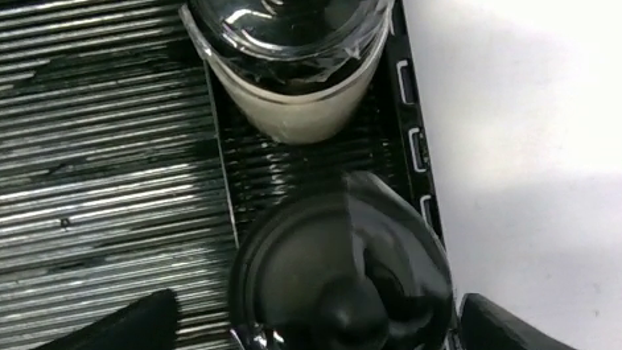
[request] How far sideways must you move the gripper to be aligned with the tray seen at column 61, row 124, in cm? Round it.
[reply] 12 centimeters left
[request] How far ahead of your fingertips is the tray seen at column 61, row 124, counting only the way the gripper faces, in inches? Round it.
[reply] approximately 4 inches
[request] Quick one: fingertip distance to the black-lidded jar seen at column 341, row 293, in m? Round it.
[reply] approximately 0.04 meters
